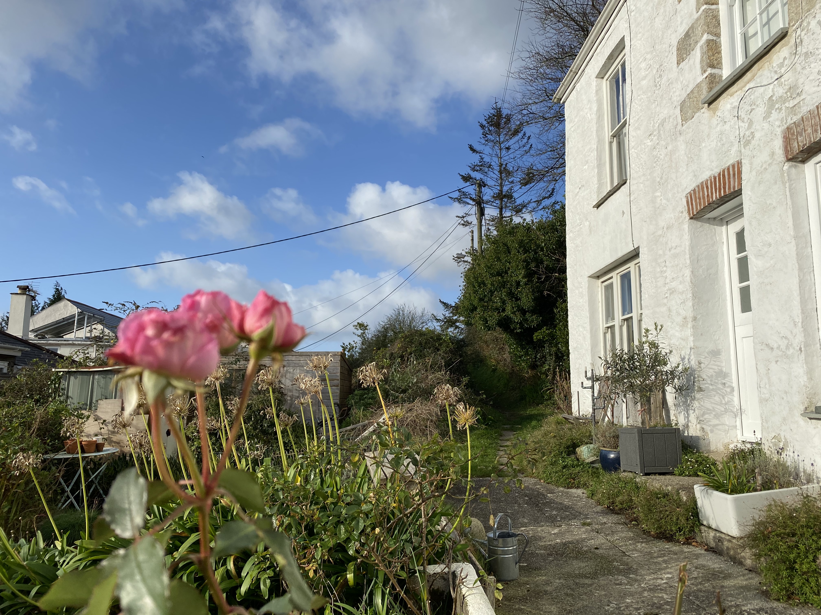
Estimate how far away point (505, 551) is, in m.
2.73
